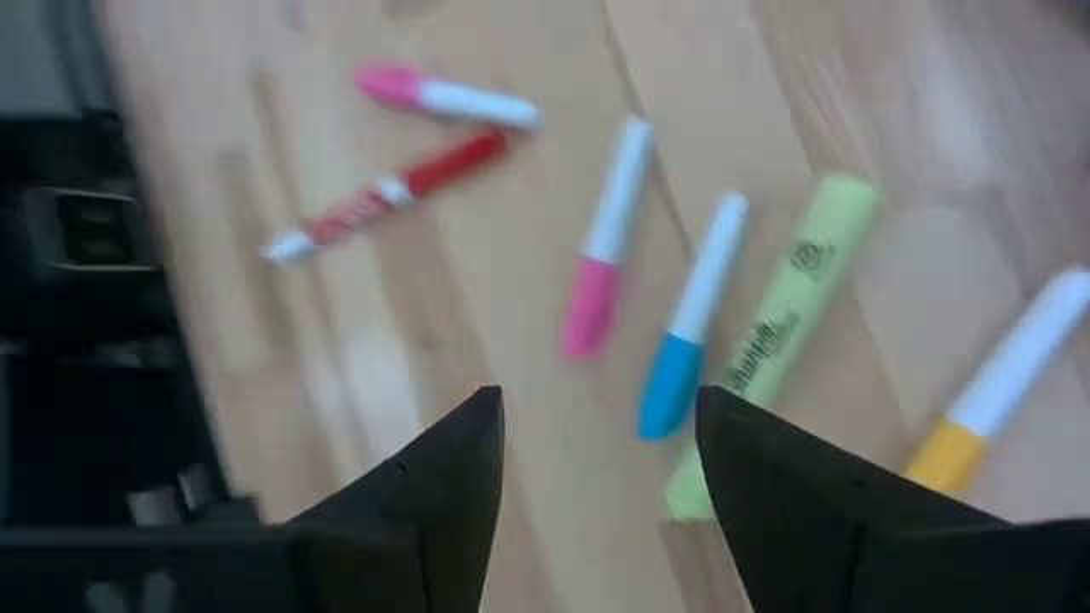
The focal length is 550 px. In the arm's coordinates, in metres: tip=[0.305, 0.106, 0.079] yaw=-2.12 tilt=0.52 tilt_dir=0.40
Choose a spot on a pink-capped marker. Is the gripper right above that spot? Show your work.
Pink-capped marker: pixel (603, 247)
Spot straight below the gripper: (682, 349)
Error right in the picture ≈ -0.028 m
Error up in the picture ≈ 0.034 m
Picture right, in the arm's axes = (cos(yaw), sin(yaw)) = (cos(-2.12), sin(-2.12)) = (-0.522, -0.853)
Picture up, in the arm's axes = (-sin(yaw), cos(yaw)) = (0.853, -0.522)
Move = error right × picture right + error up × picture up = -0.028 × (-0.522, -0.853) + 0.034 × (0.853, -0.522) = (0.044, 0.006) m
Target = tip + move = (0.305, 0.106) + (0.044, 0.006) = (0.349, 0.112) m
Length of the move = √(0.044² + 0.006²) = 0.044 m
Lined up (within 0.02 m)? 0.044 ≥ 0.02, so no
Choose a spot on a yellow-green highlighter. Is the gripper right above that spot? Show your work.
Yellow-green highlighter: pixel (775, 332)
Spot straight below the gripper: (682, 349)
Error right in the picture ≈ 0.028 m
Error up in the picture ≈ 0.006 m
Picture right, in the arm's axes = (cos(yaw), sin(yaw)) = (cos(-2.12), sin(-2.12)) = (-0.522, -0.853)
Picture up, in the arm's axes = (-sin(yaw), cos(yaw)) = (0.853, -0.522)
Move = error right × picture right + error up × picture up = 0.028 × (-0.522, -0.853) + 0.006 × (0.853, -0.522) = (-0.009, -0.027) m
Target = tip + move = (0.305, 0.106) + (-0.009, -0.027) = (0.296, 0.079) m
Length of the move = √((-0.009)² + (-0.027)²) = 0.028 m
Lined up (within 0.02 m)? 0.028 ≥ 0.02, so no
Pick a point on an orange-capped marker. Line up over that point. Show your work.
Orange-capped marker: pixel (998, 383)
Spot straight below the gripper: (682, 349)
Error right in the picture ≈ 0.086 m
Error up in the picture ≈ -0.005 m
Picture right, in the arm's axes = (cos(yaw), sin(yaw)) = (cos(-2.12), sin(-2.12)) = (-0.522, -0.853)
Picture up, in the arm's axes = (-sin(yaw), cos(yaw)) = (0.853, -0.522)
Move = error right × picture right + error up × picture up = 0.086 × (-0.522, -0.853) + (-0.005) × (0.853, -0.522) = (-0.049, -0.071) m
Target = tip + move = (0.305, 0.106) + (-0.049, -0.071) = (0.256, 0.035) m
Length of the move = √((-0.049)² + (-0.071)²) = 0.086 m
Lined up before the move (within 0.02 m)? 0.086 ≥ 0.02, so no
